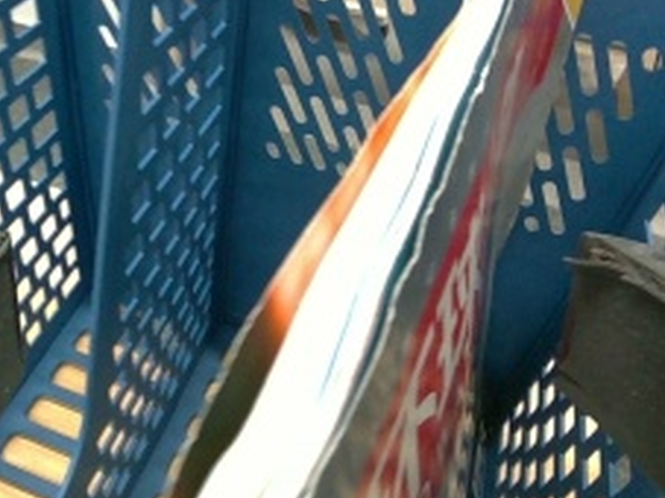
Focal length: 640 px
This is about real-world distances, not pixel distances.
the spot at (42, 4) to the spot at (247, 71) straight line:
8.8 centimetres
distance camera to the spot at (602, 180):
25.7 centimetres
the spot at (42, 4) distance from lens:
24.1 centimetres
